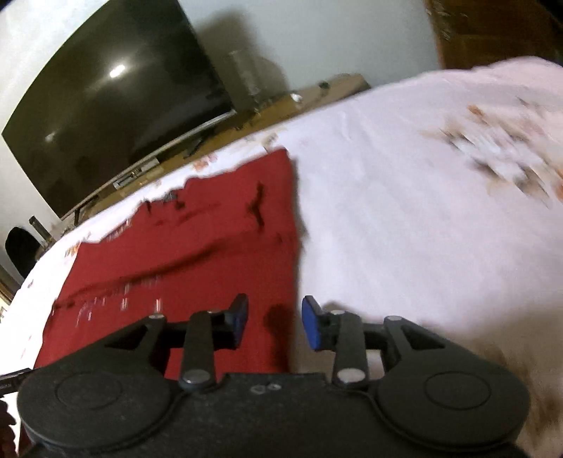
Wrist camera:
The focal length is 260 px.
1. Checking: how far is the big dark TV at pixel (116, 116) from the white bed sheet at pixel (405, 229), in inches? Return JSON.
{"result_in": 41.0}
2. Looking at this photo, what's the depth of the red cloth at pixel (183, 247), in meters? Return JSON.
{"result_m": 0.281}
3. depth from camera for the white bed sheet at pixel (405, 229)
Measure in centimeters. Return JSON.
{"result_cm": 18.9}
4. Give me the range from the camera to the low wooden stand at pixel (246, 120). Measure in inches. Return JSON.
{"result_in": 34.6}
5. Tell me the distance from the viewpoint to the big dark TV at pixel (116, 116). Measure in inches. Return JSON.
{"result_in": 31.1}
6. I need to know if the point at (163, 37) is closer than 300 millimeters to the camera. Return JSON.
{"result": false}
